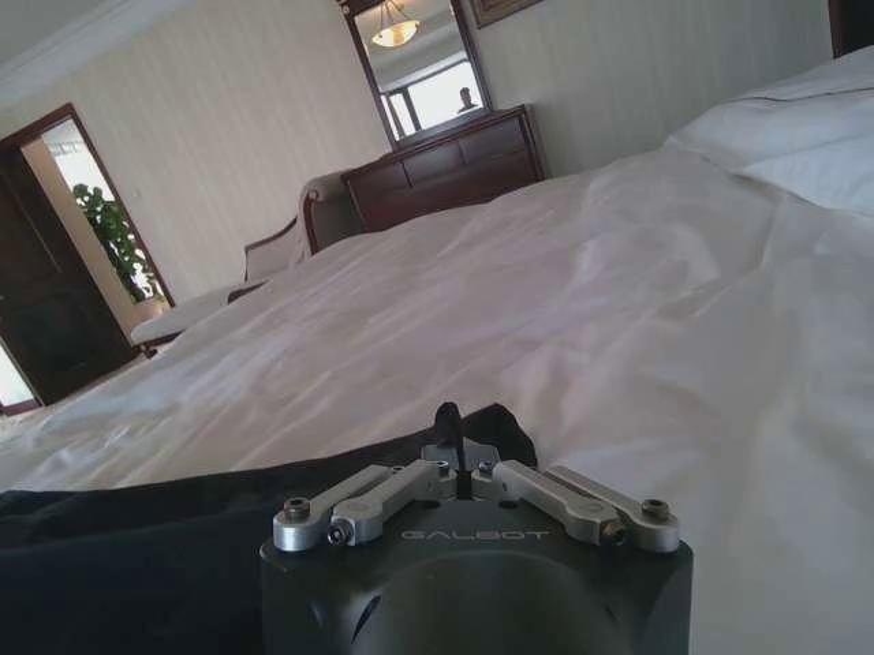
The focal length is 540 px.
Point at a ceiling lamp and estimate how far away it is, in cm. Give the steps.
Pixel: (396, 30)
Edge pixels: (379, 21), (415, 31)
Span in the image = √((415 - 379)² + (31 - 21)²) = 37 px
Real span ≈ 23.2 cm
Depth = focal length × real span / span in the image = 540 × 23.2 / 37 = 338.6 cm
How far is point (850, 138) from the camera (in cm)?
54.3
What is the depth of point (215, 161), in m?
3.95
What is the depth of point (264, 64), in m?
3.58
